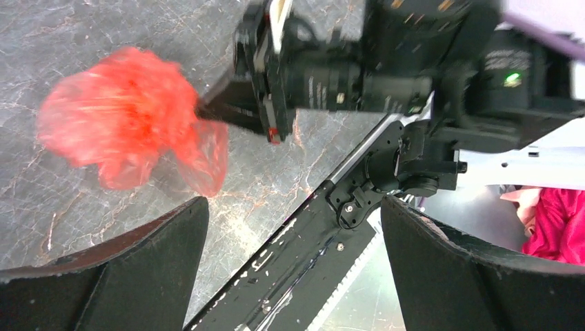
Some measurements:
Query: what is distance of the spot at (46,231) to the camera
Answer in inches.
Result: 10.7 inches
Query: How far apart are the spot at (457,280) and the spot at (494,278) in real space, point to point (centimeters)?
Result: 1.6 centimeters
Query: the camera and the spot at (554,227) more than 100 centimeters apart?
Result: no
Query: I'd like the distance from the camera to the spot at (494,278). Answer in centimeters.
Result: 6.4 centimeters
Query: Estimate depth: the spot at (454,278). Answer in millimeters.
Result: 80 millimeters
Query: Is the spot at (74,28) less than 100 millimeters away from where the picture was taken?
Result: no
